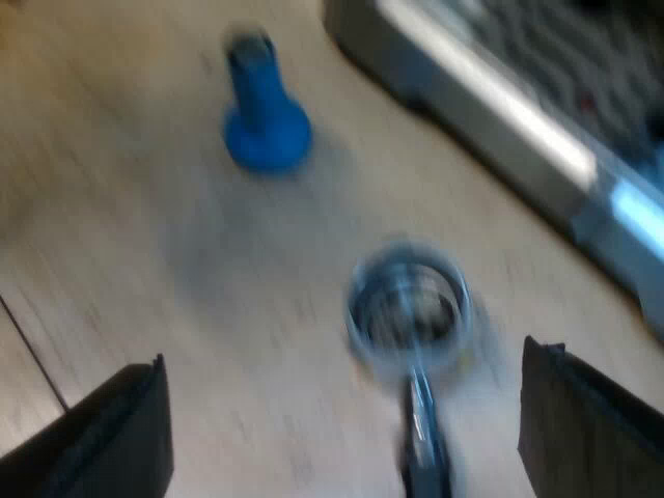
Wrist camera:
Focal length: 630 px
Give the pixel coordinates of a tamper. (265, 114)
